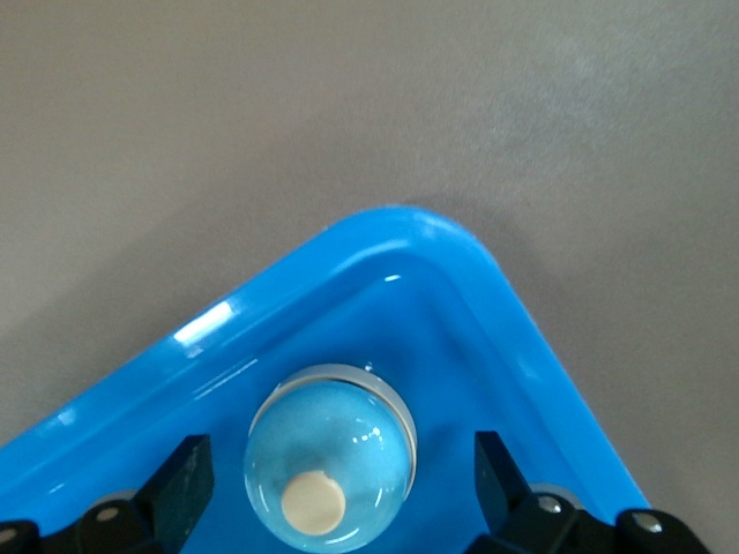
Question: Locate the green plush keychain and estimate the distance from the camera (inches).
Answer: can't see any green plush keychain

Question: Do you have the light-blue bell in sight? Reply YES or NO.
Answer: YES

